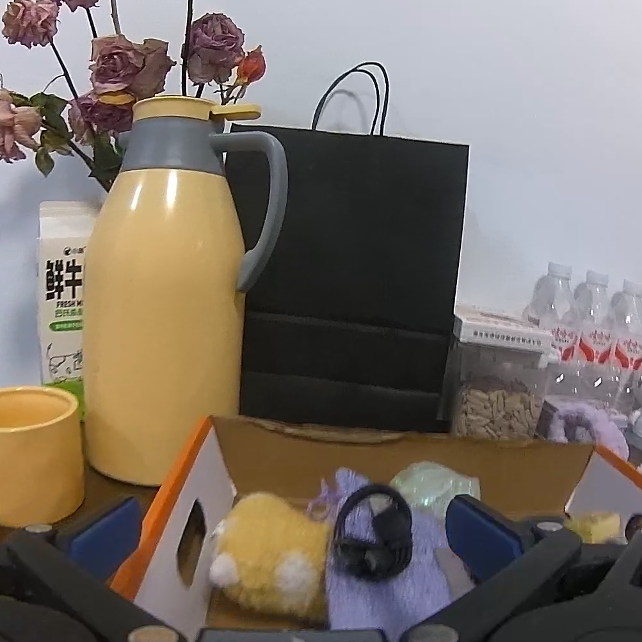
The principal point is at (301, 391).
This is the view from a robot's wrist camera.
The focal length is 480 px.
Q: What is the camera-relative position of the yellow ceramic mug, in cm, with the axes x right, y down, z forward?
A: -17.9, 4.8, 27.1
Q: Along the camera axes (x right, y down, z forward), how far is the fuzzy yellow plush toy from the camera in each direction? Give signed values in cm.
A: -1.1, 7.8, 21.0
